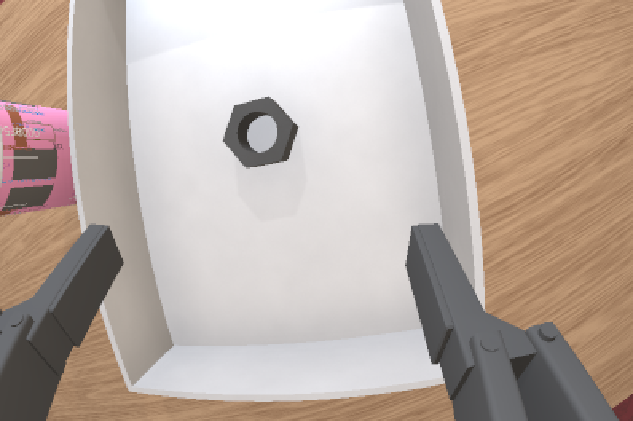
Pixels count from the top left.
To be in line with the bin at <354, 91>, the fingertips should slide 4 cm right.
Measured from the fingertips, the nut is 13 cm away.
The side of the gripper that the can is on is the left.
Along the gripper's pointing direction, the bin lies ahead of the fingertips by 14 cm.
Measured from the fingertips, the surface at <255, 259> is 13 cm away.
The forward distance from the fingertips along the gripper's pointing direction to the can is 4 cm.
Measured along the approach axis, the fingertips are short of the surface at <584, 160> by 10 cm.
